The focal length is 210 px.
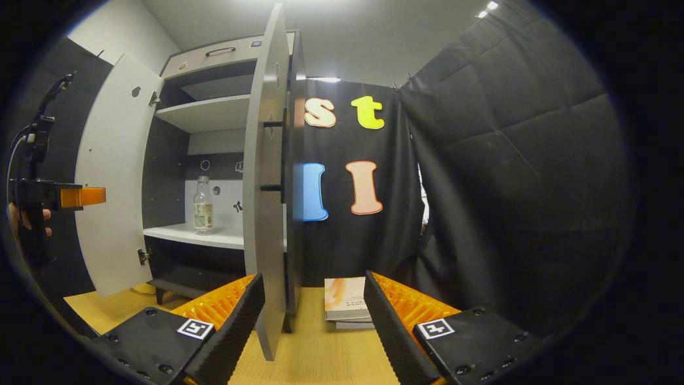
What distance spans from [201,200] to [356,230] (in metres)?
0.711

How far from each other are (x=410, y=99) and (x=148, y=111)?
130.2 centimetres

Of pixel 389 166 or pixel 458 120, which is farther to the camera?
pixel 389 166

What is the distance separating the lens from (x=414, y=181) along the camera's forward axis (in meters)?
1.100

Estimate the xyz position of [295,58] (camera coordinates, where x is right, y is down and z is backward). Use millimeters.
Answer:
(-120, -436, -469)

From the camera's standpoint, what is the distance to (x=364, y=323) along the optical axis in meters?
0.522

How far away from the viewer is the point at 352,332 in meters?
0.508

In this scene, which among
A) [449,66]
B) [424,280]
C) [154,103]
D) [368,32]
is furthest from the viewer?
[368,32]

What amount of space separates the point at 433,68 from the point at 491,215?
33.90 inches

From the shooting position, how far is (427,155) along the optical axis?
102.4cm

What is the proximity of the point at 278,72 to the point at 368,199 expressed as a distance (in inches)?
32.09

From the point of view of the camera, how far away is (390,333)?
0.268 feet

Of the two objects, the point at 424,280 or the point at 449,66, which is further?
the point at 424,280

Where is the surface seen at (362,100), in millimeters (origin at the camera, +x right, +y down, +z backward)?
(145, -641, -1175)

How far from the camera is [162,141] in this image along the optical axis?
507 millimetres

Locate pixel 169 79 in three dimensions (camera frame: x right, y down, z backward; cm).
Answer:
(-59.1, -45.8, -43.7)

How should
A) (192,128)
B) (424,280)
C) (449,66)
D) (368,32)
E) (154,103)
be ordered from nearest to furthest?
(154,103)
(192,128)
(449,66)
(424,280)
(368,32)

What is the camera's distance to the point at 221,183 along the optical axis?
2.427ft

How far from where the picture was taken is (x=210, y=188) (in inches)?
28.47

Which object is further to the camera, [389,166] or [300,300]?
[389,166]

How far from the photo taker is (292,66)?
1.524 ft

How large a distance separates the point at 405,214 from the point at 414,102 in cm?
72.8

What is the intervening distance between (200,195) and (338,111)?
0.901 metres
